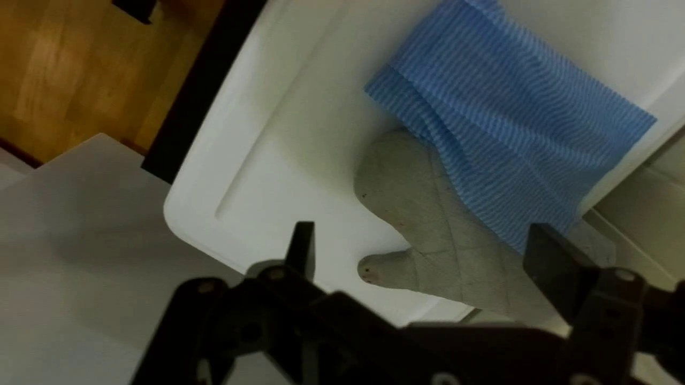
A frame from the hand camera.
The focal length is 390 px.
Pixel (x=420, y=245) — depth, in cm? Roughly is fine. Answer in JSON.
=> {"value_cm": 45}
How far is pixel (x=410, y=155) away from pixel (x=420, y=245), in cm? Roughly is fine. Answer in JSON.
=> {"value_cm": 11}
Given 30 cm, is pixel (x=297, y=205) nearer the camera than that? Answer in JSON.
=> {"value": false}
